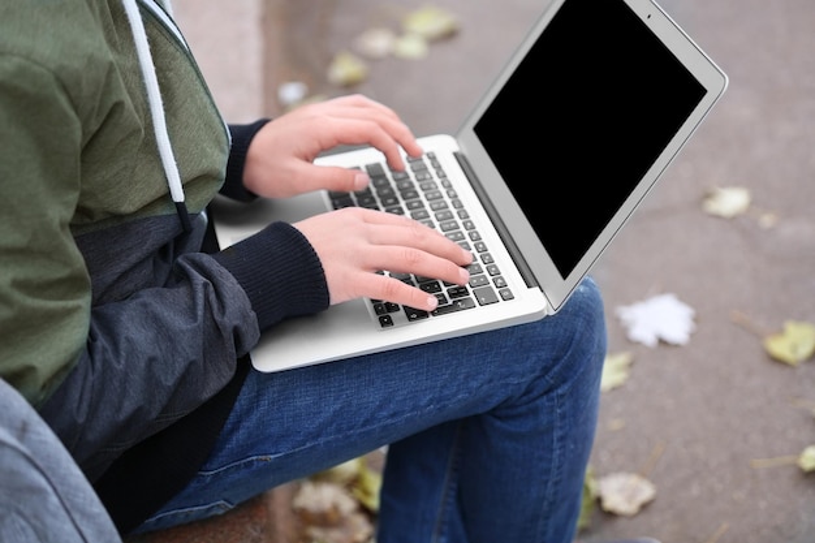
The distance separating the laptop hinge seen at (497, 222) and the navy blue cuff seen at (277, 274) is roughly 22.2 centimetres.
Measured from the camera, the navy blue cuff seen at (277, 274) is 114.3 centimetres away.
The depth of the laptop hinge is 128.2 centimetres.
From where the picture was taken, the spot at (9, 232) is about 100.4 centimetres away.
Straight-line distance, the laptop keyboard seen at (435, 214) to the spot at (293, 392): 21.1 centimetres.
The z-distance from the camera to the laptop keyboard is 129.8 centimetres.
